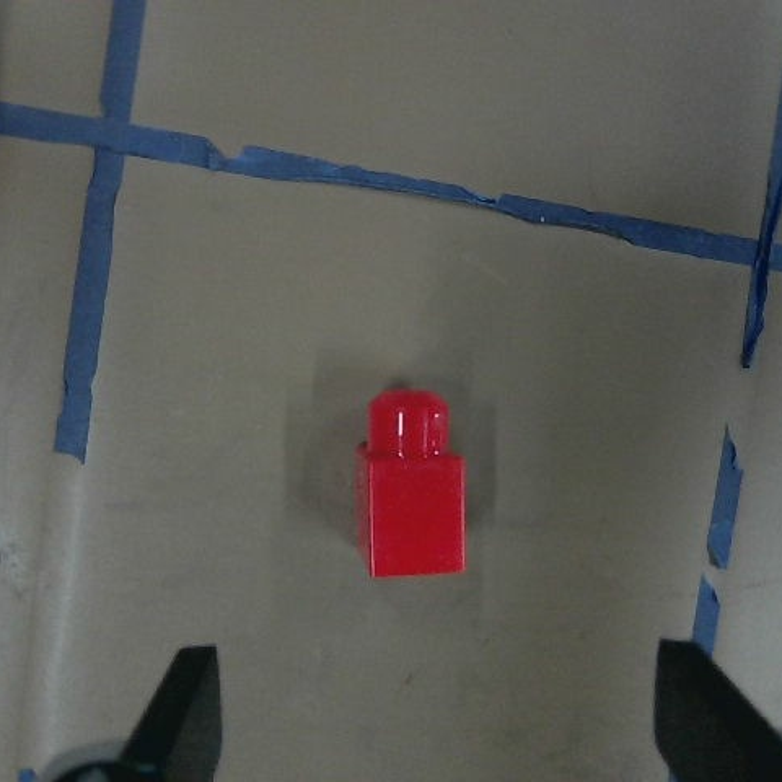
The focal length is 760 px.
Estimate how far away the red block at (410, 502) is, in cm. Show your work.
True size ≈ 5.8 cm
Opposite edges: (410, 390), (410, 574)
Size in pixels = 574 - 390 = 184 px
Depth = focal length · true size / size in pixels = 760 · 5.8 / 184 = 24.0 cm
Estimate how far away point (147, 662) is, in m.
0.26
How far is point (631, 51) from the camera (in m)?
0.27
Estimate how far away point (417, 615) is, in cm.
27.2
